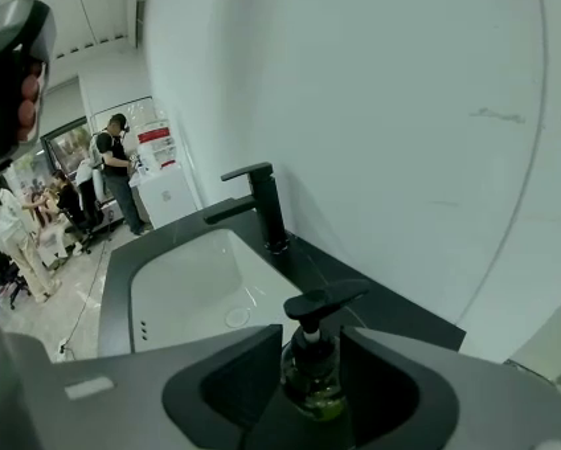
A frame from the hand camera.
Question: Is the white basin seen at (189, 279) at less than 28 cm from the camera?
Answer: Nope

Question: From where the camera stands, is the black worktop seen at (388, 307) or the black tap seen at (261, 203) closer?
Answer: The black worktop

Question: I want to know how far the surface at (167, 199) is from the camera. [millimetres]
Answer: Around 1290 mm

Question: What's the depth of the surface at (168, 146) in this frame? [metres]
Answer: Around 1.228 m

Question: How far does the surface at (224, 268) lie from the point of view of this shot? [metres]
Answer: Around 0.552 m

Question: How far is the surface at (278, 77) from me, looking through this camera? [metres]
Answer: Around 0.312 m

